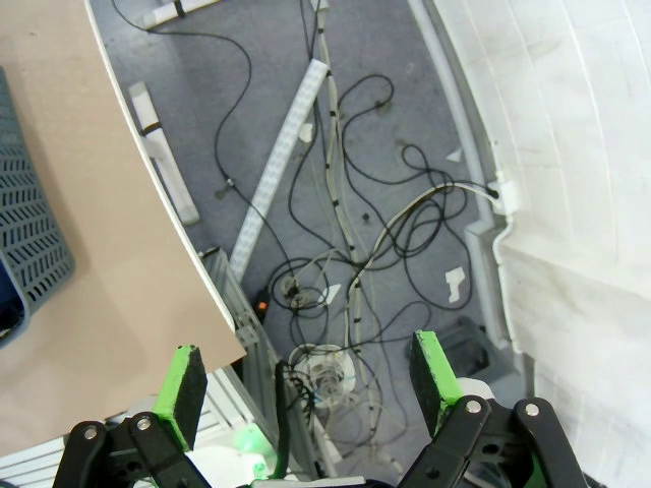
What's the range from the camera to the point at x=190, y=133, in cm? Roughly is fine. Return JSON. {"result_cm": 113}
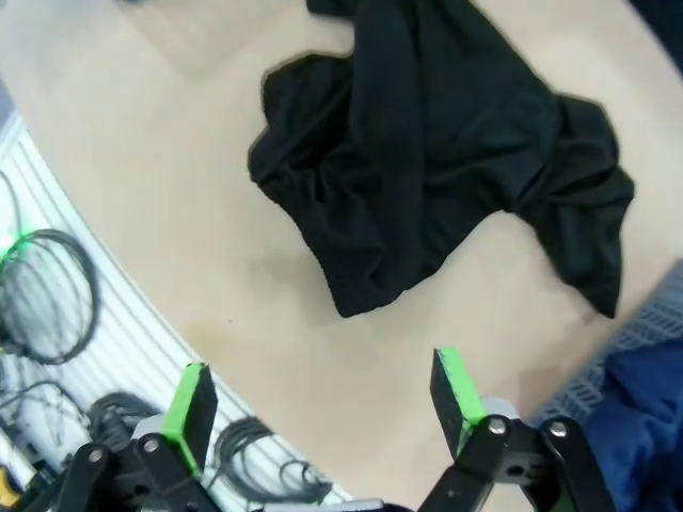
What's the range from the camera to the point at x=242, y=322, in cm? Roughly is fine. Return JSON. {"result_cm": 34}
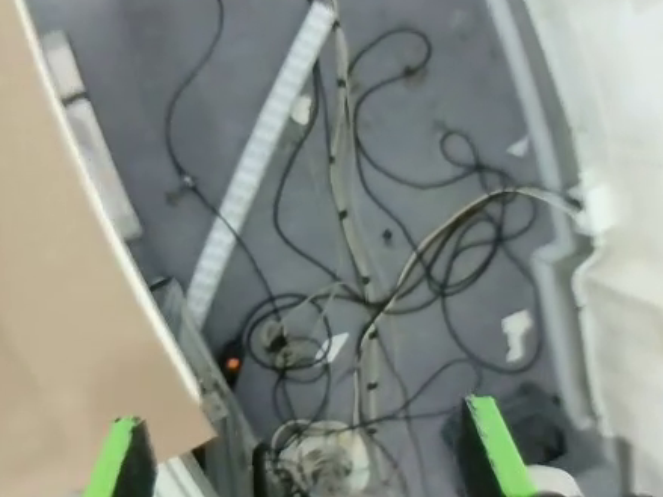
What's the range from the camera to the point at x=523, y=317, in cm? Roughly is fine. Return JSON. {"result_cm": 145}
